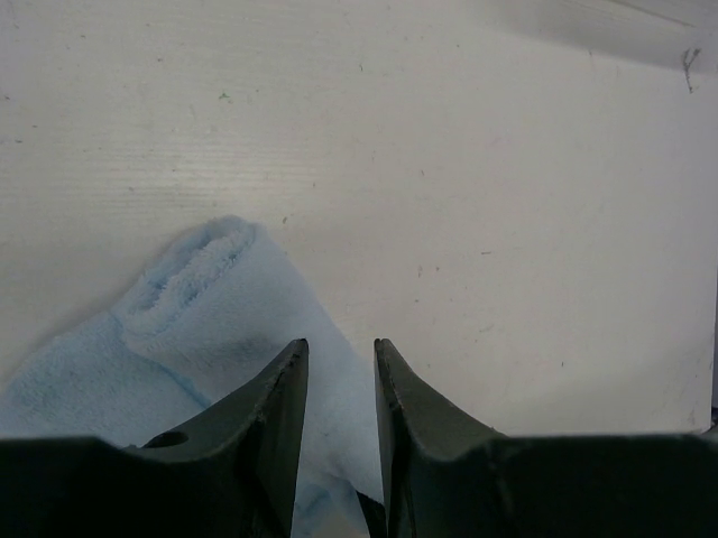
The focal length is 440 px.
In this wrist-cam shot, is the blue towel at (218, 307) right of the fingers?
no

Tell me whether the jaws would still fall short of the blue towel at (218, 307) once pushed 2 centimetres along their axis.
yes

